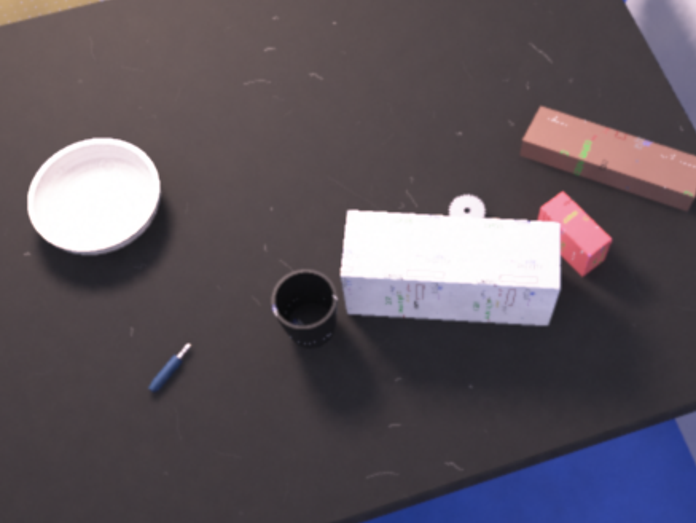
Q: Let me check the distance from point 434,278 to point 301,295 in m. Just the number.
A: 0.118
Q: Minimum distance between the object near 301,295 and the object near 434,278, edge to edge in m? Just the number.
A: 0.006
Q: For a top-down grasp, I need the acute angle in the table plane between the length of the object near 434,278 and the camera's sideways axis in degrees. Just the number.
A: 6
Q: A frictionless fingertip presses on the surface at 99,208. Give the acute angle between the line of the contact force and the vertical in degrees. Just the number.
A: 0
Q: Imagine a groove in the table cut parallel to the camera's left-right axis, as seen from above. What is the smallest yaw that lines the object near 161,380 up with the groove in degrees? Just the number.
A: 54
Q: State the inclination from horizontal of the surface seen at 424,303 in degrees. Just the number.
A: 90
